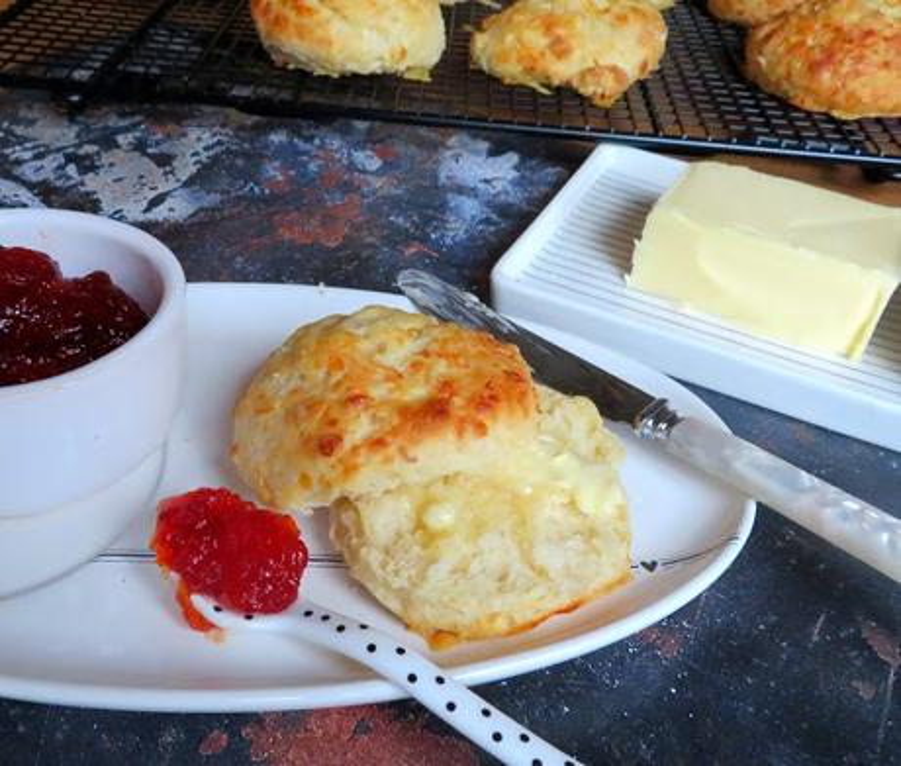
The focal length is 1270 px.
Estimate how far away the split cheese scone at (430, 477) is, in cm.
25.0
